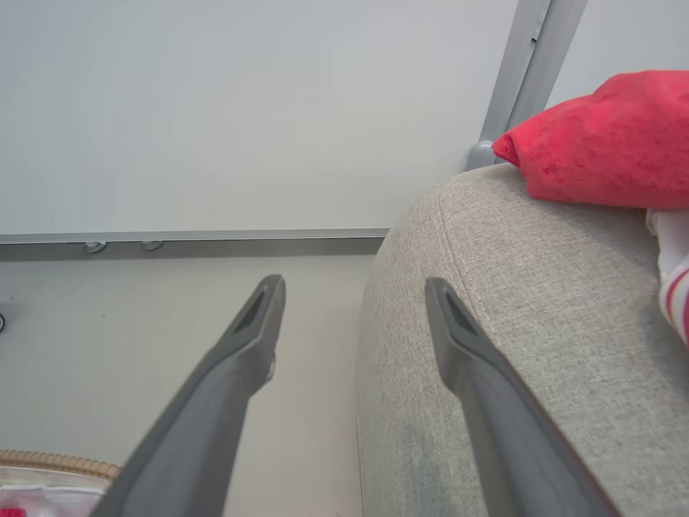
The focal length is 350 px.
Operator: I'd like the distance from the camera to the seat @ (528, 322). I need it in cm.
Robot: Its depth is about 15.3 centimeters.
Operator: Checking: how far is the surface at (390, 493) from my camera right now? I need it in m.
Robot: Roughly 0.177 meters.
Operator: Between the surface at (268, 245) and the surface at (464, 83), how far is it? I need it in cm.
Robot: Estimated: 43.6 centimeters.
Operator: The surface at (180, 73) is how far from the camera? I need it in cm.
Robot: 42.5 centimeters from the camera.
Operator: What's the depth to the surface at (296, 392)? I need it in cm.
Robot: 47.5 centimeters from the camera.
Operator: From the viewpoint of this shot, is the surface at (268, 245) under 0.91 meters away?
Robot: yes
